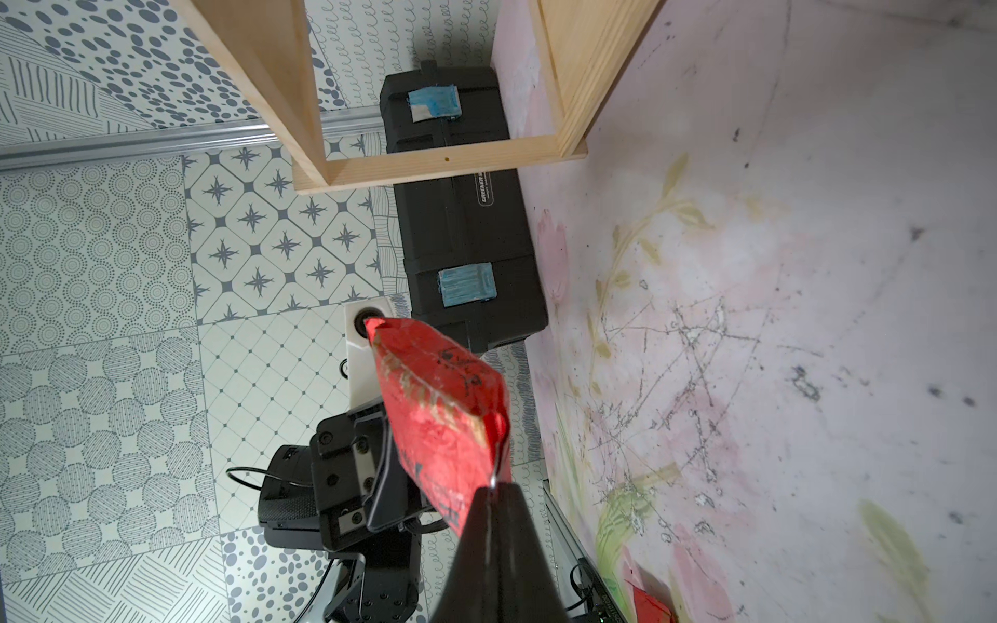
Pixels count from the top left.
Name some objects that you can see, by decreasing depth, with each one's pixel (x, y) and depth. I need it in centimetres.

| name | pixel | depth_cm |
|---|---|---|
| black toolbox | [463, 220] | 47.3 |
| wooden frame | [583, 46] | 22.5 |

